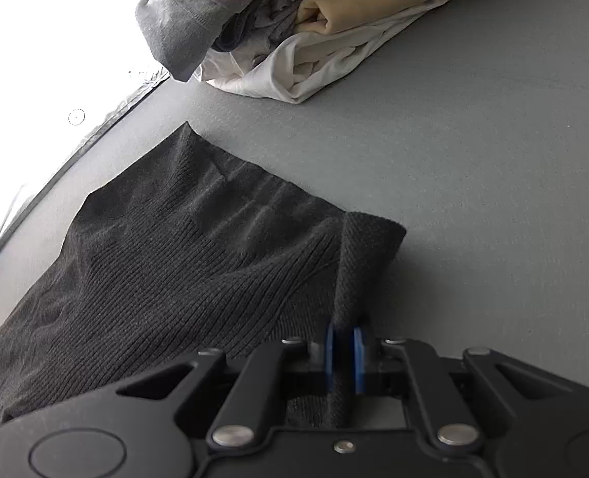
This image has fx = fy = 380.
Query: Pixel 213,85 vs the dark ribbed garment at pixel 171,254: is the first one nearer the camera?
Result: no
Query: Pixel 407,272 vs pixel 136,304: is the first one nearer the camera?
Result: yes
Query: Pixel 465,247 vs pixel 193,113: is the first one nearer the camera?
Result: yes
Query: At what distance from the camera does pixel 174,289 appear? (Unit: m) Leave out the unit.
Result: 0.220
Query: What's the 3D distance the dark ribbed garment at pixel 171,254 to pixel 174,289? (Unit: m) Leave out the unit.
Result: 0.033
